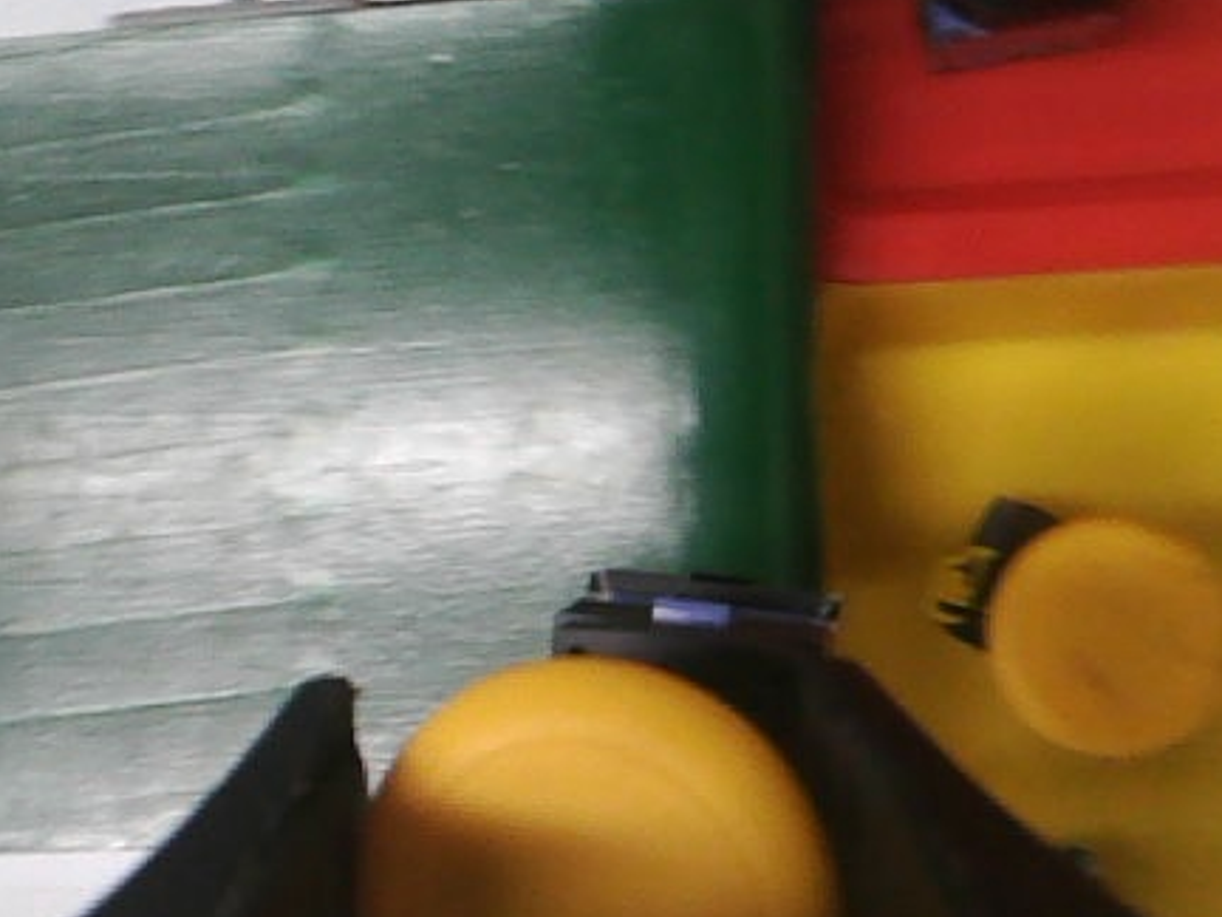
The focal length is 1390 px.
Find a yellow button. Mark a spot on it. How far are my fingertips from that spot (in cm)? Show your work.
Where the fingertips would meet: pixel (604, 783), depth ≈ 11.7 cm
Yellow button: pixel (598, 901), depth ≈ 9.5 cm
Ahead = object depth − fingertip depth = 9.5 − 11.7 = -2.2 cm
Right of the fingertips ≈ -0.1 cm
Down from the fingertips ≈ 0.2 cm
Total distance = √(ahead² + right² + down²) = √((-2.2)² + (-0.1)² + 0.2²) = 2.2 cm
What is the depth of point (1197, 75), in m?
0.30
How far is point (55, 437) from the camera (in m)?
0.26
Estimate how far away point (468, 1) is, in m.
0.25
